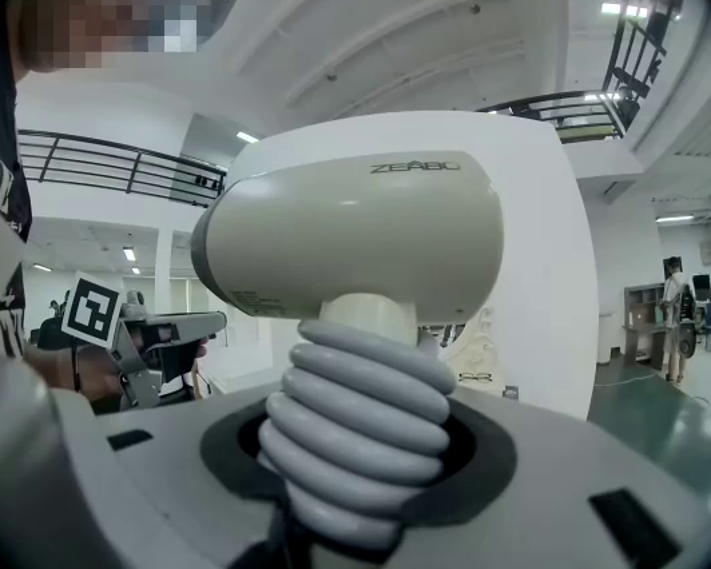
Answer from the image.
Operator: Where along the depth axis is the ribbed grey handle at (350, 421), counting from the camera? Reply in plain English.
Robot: Seen from the camera, the ribbed grey handle at (350, 421) lies at a depth of 57 millimetres.
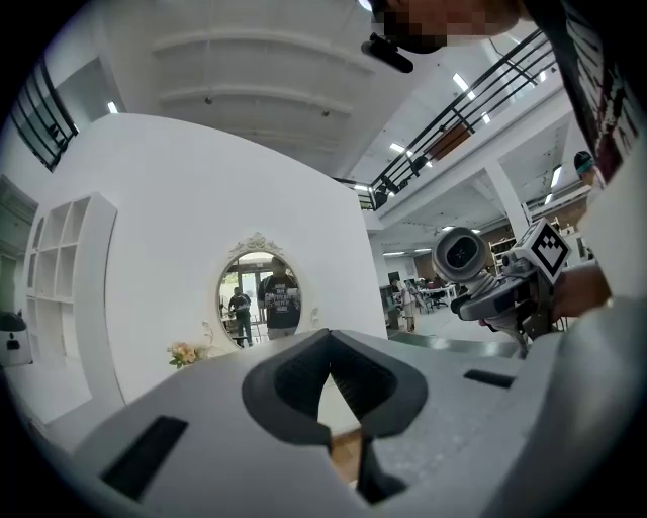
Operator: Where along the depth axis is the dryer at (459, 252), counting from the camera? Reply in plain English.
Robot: Seen from the camera, the dryer at (459, 252) lies at a depth of 156 millimetres.
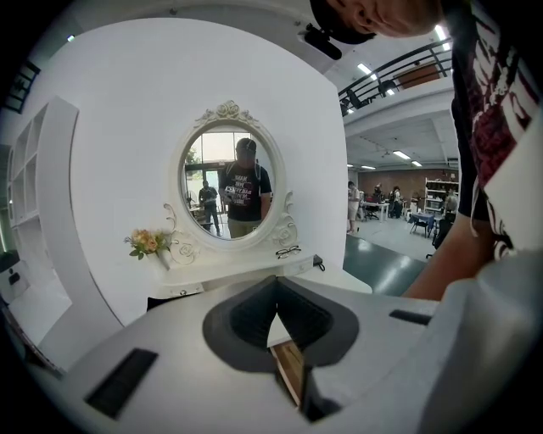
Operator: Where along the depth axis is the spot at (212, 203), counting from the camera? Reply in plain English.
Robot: Seen from the camera, the spot at (212, 203) lies at a depth of 567 millimetres.
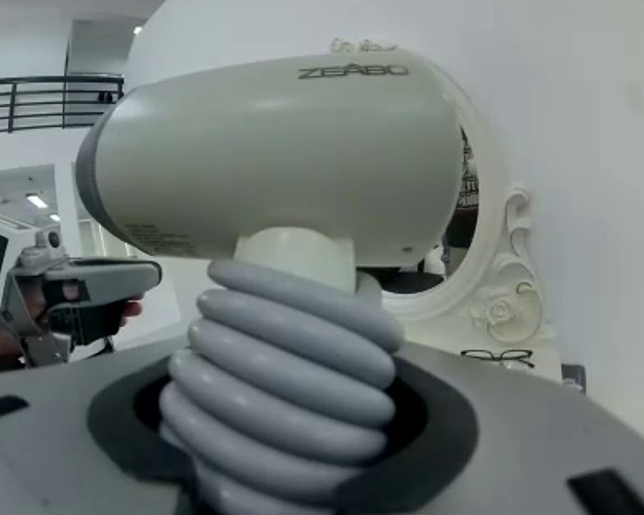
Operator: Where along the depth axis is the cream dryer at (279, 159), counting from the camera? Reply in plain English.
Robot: Seen from the camera, the cream dryer at (279, 159) lies at a depth of 73 millimetres.
